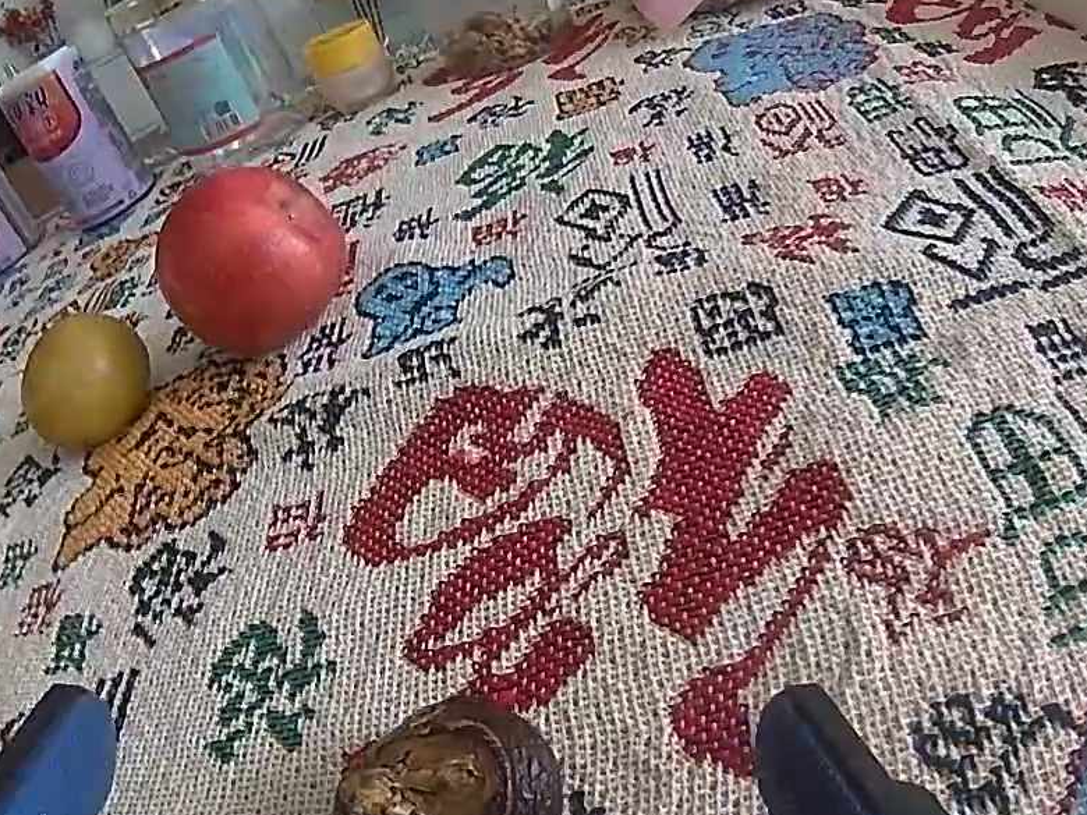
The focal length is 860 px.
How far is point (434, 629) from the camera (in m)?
0.188
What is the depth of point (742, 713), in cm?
14.5
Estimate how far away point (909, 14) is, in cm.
32.3
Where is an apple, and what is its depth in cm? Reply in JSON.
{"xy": [250, 255], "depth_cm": 27.2}
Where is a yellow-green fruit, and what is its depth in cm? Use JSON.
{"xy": [87, 382], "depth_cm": 29.2}
